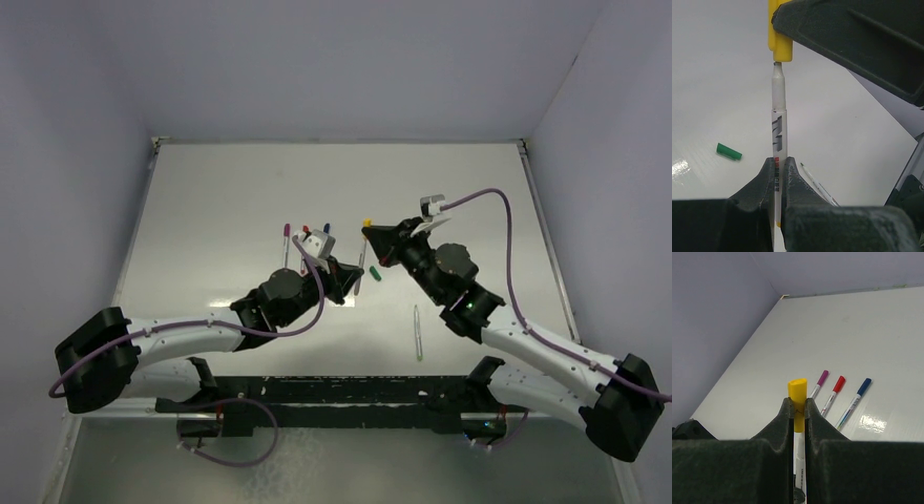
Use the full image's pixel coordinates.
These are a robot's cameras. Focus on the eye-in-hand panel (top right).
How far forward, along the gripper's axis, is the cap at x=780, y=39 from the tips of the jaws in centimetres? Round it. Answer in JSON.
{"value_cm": 3}
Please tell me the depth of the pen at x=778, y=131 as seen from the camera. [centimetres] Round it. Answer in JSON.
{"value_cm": 13}
